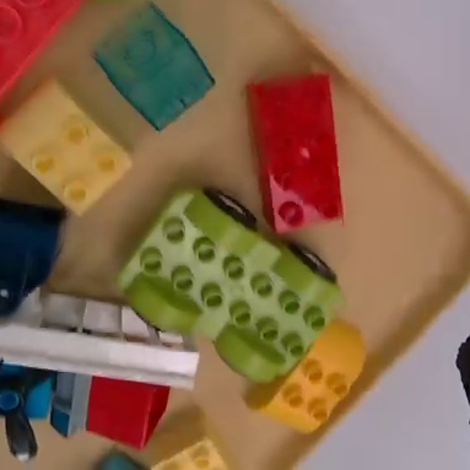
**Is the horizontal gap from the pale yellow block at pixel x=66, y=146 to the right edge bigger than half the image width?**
yes

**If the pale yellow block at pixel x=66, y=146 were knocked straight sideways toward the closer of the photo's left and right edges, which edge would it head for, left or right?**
left

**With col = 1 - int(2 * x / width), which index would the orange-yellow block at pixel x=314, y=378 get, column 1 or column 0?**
column 0

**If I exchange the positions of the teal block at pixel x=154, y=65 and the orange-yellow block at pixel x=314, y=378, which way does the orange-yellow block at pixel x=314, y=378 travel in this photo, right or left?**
left

